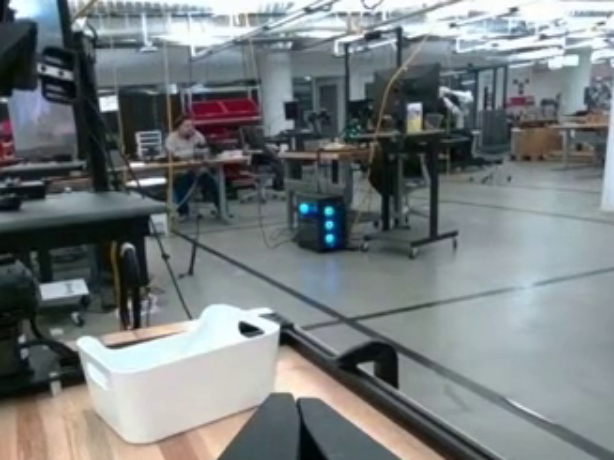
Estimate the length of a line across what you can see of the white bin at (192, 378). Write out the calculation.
Physical size ≈ 20.4 cm
Edge pixels: (90, 396), (276, 350)
Size in the image = √((276 - 90)² + (396 - 350)²) = 192 px
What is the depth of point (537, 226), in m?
5.477
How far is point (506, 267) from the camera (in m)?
4.376
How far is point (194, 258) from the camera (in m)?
5.089
